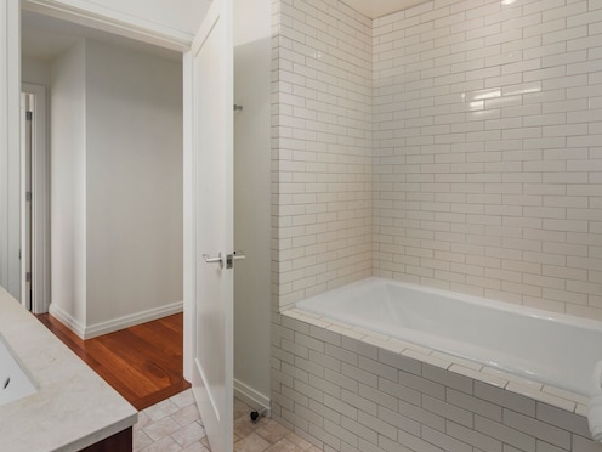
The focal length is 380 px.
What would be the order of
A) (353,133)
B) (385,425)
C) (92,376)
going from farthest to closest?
(353,133) → (385,425) → (92,376)

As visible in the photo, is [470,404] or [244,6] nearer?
[470,404]

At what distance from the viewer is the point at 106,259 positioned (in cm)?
334

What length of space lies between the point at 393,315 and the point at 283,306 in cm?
79

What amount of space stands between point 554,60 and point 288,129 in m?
1.44

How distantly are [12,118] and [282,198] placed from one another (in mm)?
1239

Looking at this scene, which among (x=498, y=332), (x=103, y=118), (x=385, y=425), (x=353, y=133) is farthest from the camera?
(x=103, y=118)

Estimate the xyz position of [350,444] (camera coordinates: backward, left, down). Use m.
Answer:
(-1.77, -0.23, 1.02)

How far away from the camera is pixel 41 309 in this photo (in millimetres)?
3878

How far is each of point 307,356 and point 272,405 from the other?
446 mm

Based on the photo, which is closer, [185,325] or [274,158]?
[274,158]

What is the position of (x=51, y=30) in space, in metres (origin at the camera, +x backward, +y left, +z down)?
(-2.98, 1.89, -1.48)

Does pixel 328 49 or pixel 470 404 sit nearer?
pixel 470 404

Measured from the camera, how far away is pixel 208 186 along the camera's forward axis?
6.26ft

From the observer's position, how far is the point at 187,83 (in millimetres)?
2380

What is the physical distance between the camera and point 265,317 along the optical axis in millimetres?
2206

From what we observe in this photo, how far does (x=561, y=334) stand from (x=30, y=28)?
13.3 ft

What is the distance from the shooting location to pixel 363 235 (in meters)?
2.66

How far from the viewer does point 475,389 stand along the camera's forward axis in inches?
53.4

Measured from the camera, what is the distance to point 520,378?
1329mm

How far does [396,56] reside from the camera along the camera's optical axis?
252 centimetres

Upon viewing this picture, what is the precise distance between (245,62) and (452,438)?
215 centimetres

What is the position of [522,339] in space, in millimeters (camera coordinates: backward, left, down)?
(-1991, -1202, 614)
